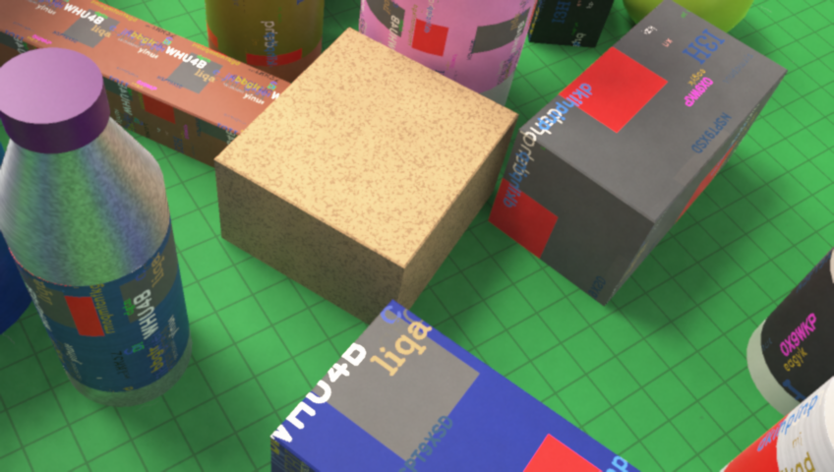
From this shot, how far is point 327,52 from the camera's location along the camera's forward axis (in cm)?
41.5

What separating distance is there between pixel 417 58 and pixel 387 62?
1.5cm

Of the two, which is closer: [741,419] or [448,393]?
[448,393]

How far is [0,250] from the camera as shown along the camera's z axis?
13.62 inches

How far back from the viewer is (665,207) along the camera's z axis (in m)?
0.371

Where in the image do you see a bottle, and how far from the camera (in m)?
(90, 231), 0.268 m

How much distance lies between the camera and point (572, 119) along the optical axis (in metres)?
0.394

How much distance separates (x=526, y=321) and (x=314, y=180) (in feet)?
0.411

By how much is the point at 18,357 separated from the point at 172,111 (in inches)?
5.28

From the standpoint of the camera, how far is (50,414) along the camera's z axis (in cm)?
35.7

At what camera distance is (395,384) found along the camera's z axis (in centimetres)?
31.3

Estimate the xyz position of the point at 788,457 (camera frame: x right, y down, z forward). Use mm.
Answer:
(128, 77, 297)

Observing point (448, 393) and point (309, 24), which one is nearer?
point (448, 393)

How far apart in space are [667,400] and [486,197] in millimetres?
134

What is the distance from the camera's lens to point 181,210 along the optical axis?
424 millimetres

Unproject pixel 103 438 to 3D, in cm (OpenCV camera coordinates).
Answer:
(-13.0, 8.4, 35.5)

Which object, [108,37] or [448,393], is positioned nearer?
[448,393]

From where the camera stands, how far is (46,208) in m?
0.261
